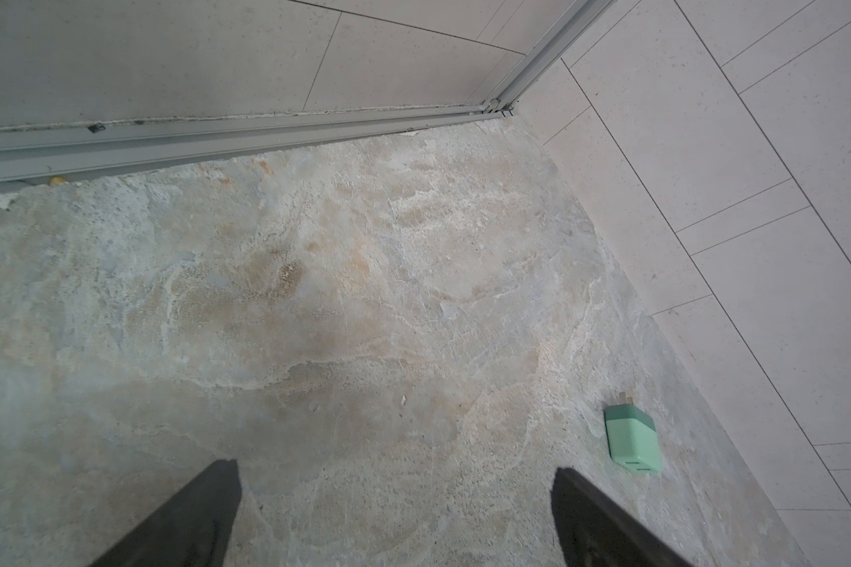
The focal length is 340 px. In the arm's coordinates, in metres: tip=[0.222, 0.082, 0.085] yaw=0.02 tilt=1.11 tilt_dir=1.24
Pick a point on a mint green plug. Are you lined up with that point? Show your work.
Mint green plug: at (630, 426)
Spot straight below the gripper: (295, 478)
Offset right in the image ≈ 0.287 m
Offset up in the image ≈ 0.039 m
Image right, in the arm's axes = (cos(yaw), sin(yaw)) = (cos(0.02), sin(0.02)) = (1.000, 0.020)
Image up, in the arm's axes = (-sin(yaw), cos(yaw)) = (-0.020, 1.000)
Move = offset right × image right + offset up × image up = 0.287 × (1.000, 0.020) + 0.039 × (-0.020, 1.000) = (0.286, 0.045) m
New position = tip + move = (0.222, 0.082) + (0.286, 0.045) = (0.508, 0.127) m
Length of the move = √(0.286² + 0.045²) = 0.290 m
Lined up (within 0.02 m)? 0.290 ≥ 0.02, so no
